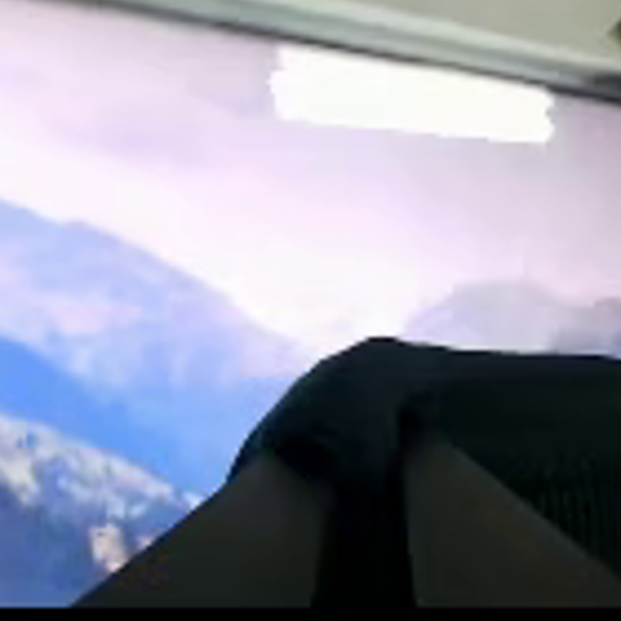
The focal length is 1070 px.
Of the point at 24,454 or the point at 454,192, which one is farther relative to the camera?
the point at 454,192

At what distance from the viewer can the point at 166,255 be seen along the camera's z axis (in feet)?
2.53

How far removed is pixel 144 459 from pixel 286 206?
247mm

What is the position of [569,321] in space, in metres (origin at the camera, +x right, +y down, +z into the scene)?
(0.220, 0.010, 0.901)

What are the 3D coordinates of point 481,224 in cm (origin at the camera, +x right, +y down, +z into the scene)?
(14.6, -7.4, 90.9)

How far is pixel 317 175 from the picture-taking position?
85.8 centimetres

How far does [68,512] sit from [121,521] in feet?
0.11

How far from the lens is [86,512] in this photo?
0.65 meters

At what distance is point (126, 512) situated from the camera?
0.66 meters

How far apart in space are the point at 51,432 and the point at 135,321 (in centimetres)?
10.7

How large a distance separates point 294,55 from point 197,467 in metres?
0.36

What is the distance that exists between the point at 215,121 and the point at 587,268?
350 mm

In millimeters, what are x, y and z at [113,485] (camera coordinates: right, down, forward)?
(-120, 107, 663)

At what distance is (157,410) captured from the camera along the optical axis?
0.70 metres

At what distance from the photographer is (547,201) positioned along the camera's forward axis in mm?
957

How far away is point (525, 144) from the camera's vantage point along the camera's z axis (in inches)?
38.12

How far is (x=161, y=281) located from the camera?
0.76 meters

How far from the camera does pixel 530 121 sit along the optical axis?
0.98 m

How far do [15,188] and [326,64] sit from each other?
0.938 ft

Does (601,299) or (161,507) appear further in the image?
(601,299)
